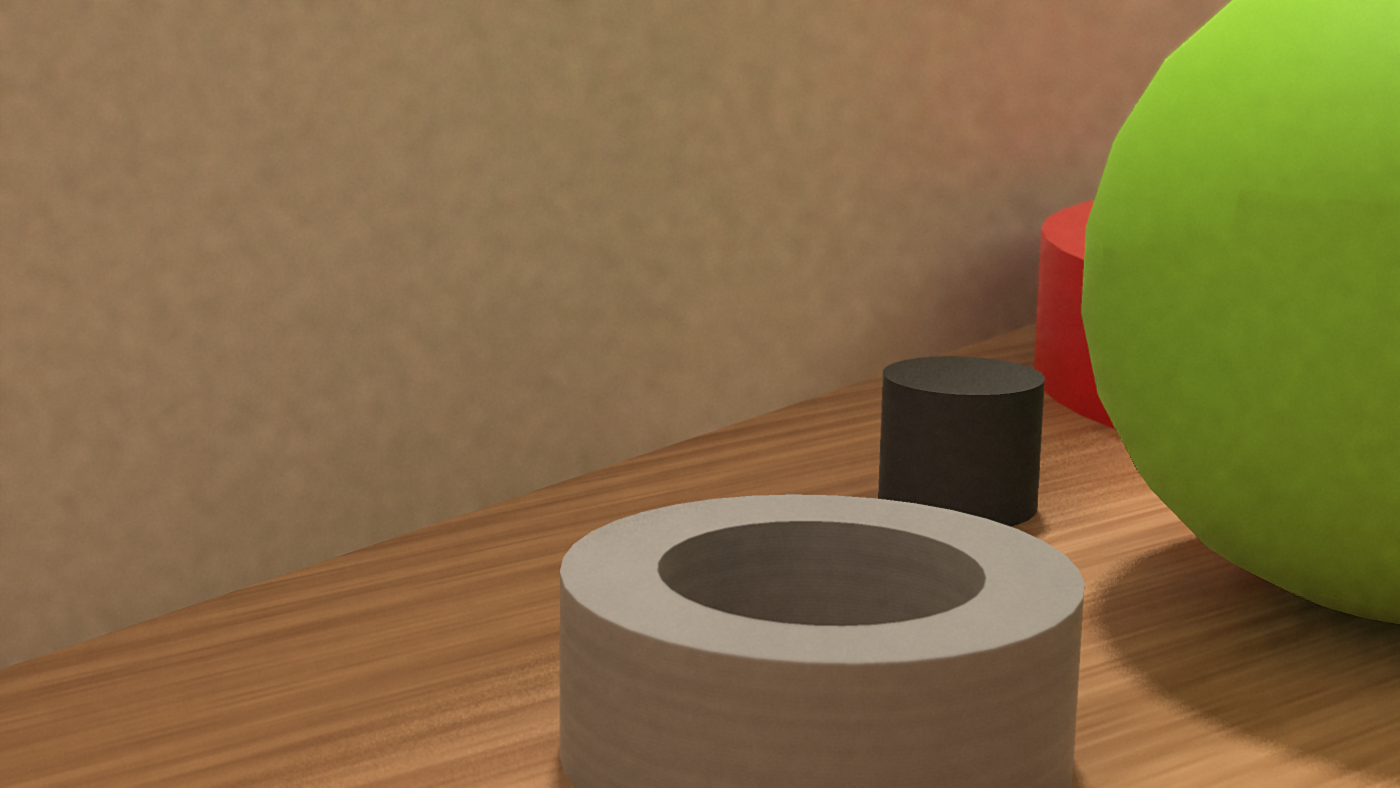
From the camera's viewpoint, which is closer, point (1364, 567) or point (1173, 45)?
point (1364, 567)

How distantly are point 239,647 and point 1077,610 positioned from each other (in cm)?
9.5

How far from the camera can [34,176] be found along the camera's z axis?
248mm

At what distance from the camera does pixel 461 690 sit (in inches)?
9.89

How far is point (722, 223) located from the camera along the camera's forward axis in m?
0.347

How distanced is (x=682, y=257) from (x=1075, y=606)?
0.130 metres

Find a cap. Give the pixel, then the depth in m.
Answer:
(962,436), 0.305 m

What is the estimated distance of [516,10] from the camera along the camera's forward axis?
0.996 feet

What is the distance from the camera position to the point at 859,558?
248 mm

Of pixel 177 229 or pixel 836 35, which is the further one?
pixel 836 35

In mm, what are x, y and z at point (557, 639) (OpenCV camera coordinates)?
(-16, 27, 267)

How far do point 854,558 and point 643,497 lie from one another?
7.6 centimetres

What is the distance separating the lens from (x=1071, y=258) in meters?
0.366

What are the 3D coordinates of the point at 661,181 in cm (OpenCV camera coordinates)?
(-0.5, -3.0, 33.4)

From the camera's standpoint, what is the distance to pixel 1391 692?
25.6 cm

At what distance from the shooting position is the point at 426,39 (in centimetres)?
29.1

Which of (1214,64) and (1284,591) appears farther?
(1284,591)
